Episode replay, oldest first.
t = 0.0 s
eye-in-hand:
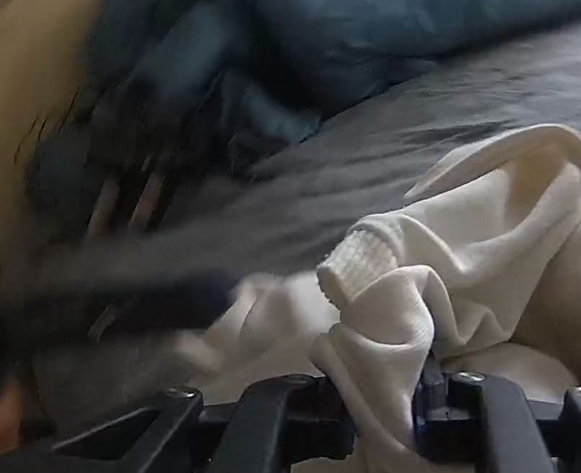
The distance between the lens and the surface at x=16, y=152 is 1071 millimeters.
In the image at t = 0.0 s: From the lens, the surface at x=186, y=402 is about 92 millimeters away.
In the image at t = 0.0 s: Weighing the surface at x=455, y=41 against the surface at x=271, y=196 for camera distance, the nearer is the surface at x=271, y=196.
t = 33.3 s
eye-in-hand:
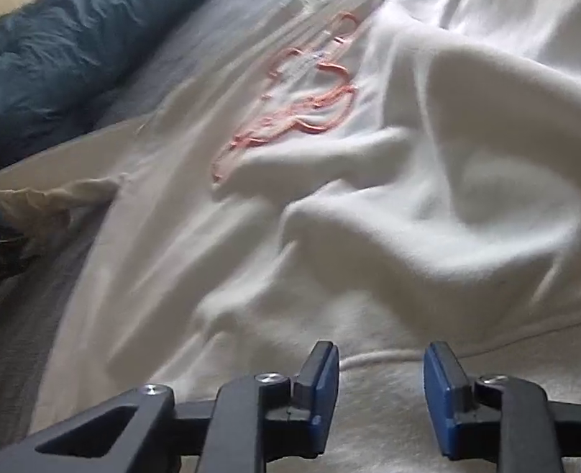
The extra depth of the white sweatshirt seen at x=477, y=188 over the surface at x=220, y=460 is 118 millimeters.
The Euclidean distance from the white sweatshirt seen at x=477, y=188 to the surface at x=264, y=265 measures 135 millimeters.
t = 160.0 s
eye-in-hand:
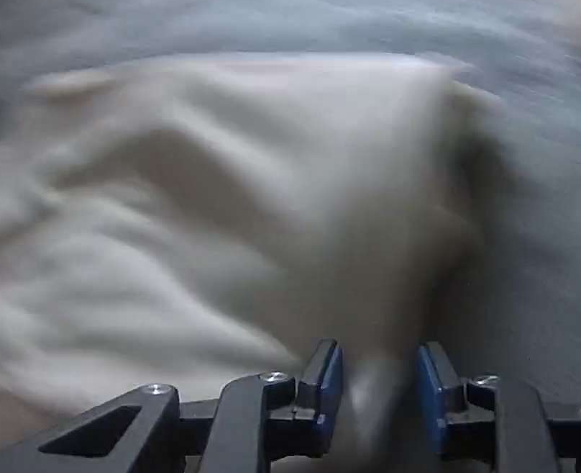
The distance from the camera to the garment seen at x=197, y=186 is 214 millimeters.
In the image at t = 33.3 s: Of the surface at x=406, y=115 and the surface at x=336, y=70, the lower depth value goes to the surface at x=406, y=115.
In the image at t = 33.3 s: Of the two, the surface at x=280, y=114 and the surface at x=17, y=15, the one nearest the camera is the surface at x=280, y=114.
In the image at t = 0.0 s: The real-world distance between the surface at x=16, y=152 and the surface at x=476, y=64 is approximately 981 millimeters.
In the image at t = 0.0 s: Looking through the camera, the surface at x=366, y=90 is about 945 millimeters away.
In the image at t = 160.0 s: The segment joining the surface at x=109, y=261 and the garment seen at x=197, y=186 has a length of 51 millimeters.
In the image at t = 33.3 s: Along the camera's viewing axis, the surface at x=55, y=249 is 660 millimeters out.
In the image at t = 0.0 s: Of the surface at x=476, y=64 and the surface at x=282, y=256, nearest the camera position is the surface at x=282, y=256.
